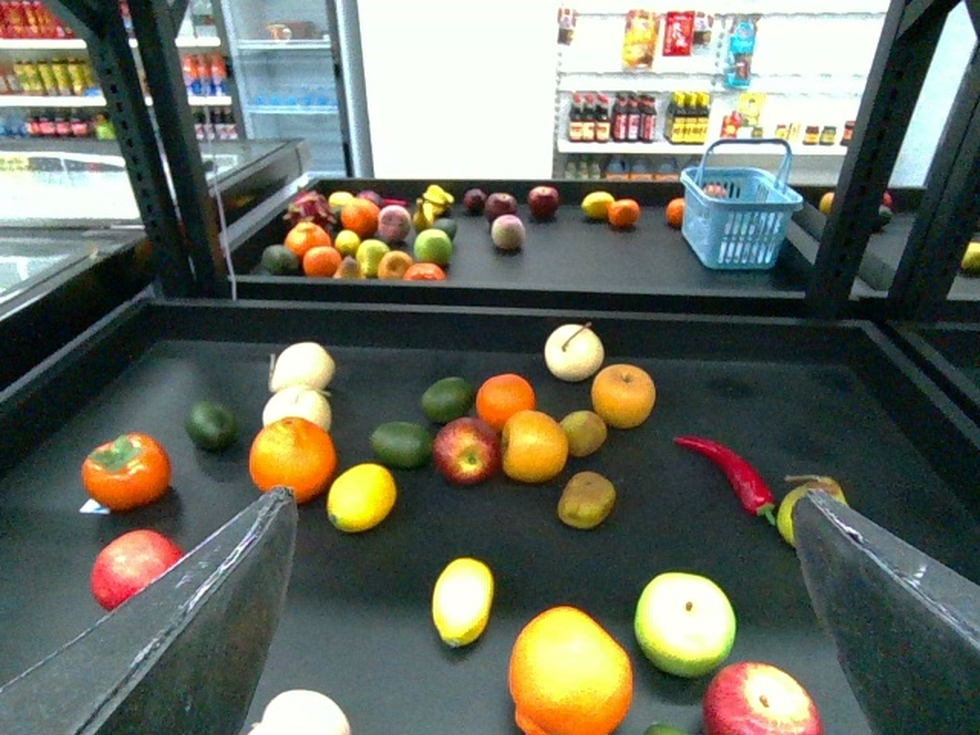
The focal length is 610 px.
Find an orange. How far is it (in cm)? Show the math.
Pixel: (293, 454)
Endpoints: (251, 444), (335, 472)
Span in the image = sqrt((335 - 251)^2 + (472 - 444)^2) = 89 px
True span ≈ 9.9 cm
Depth = focal length * true span / span in the image = 610 * 9.9 / 89 = 67.9 cm
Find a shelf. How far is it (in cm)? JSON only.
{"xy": [705, 375], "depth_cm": 95.7}
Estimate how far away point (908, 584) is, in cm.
7.7
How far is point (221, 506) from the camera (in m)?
0.715
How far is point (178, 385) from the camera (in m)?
0.947
